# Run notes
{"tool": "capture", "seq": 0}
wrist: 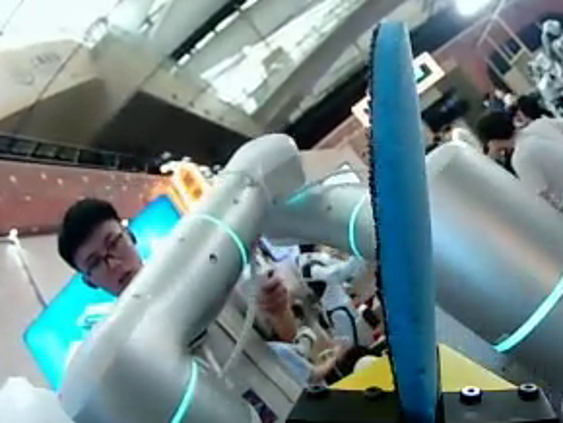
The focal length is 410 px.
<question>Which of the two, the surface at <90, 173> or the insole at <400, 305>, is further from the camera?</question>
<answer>the surface at <90, 173></answer>
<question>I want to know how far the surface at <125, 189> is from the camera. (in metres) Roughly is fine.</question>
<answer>4.4 m</answer>
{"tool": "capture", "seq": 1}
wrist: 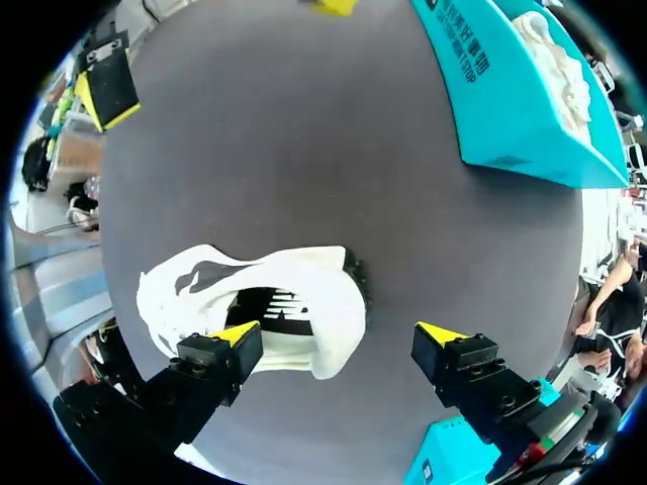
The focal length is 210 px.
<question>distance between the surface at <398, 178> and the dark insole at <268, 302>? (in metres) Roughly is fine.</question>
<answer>0.2 m</answer>
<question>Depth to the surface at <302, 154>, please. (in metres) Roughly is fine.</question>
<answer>0.2 m</answer>
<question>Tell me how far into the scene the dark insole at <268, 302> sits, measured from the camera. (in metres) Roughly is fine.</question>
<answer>0.2 m</answer>
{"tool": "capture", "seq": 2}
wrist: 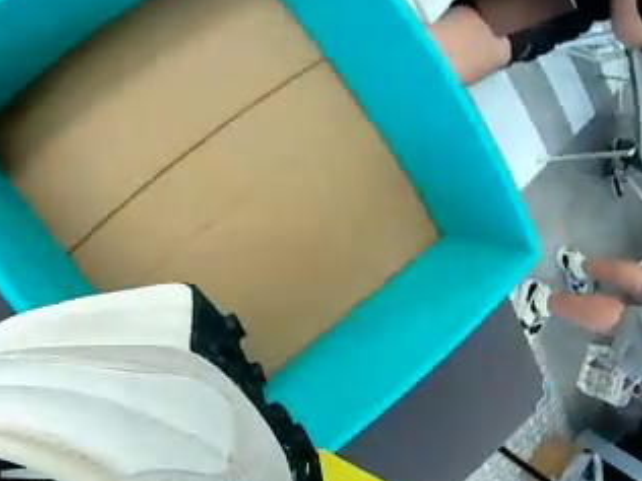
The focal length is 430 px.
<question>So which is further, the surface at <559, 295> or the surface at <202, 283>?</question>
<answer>the surface at <559, 295></answer>
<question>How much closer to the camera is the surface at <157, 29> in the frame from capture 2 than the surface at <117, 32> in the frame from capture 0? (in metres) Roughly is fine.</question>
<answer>4.4 m</answer>
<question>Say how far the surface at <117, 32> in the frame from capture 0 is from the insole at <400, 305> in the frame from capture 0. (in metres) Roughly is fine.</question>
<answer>5.7 m</answer>
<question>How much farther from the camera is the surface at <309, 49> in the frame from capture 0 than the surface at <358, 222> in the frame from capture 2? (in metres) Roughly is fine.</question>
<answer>6.2 m</answer>
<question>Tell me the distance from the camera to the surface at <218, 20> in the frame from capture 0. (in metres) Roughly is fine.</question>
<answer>5.7 m</answer>
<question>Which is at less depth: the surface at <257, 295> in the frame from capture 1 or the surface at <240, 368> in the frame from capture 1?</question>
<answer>the surface at <240, 368> in the frame from capture 1</answer>
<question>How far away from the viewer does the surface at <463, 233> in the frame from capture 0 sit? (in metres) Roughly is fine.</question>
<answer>0.2 m</answer>
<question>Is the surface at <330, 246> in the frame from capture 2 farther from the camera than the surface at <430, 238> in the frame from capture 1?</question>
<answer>yes</answer>
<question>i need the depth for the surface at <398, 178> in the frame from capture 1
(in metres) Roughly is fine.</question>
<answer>0.2 m</answer>
